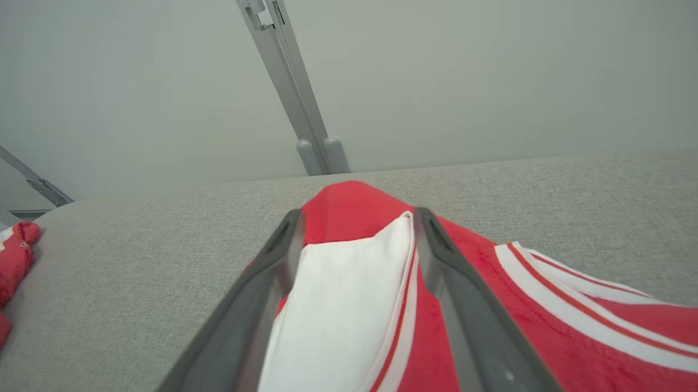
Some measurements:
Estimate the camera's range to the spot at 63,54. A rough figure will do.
Looks like 54 cm.
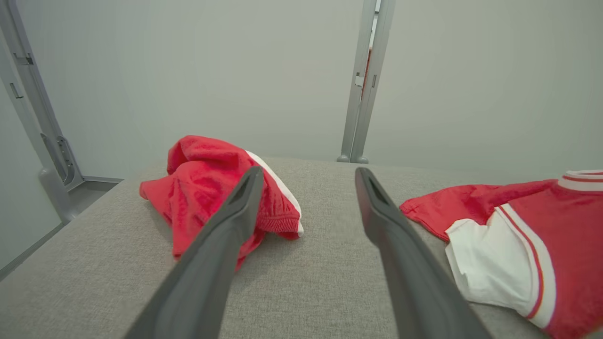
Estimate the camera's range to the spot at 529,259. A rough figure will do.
Looks like 21 cm.
